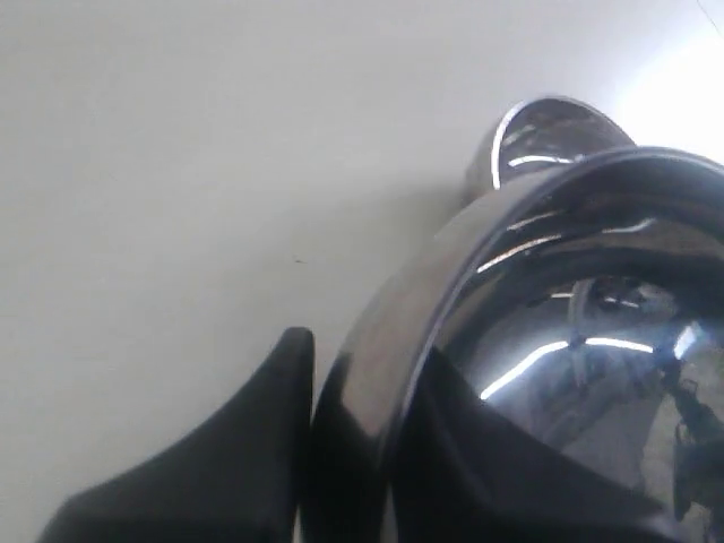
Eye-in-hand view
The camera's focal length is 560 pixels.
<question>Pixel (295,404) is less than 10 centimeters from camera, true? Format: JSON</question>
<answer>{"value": true}</answer>
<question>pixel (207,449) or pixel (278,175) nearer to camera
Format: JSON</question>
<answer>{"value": "pixel (207,449)"}</answer>
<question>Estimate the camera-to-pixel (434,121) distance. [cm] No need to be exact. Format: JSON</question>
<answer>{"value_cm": 38}</answer>
